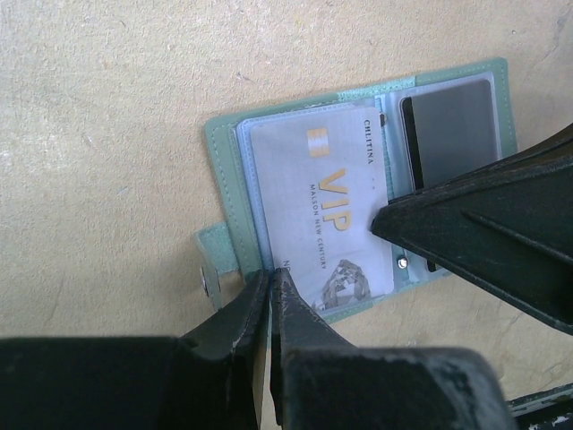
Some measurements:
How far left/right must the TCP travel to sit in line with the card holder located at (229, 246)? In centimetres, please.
left: 1.7 centimetres
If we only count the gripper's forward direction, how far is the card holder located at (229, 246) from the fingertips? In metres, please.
0.008 metres
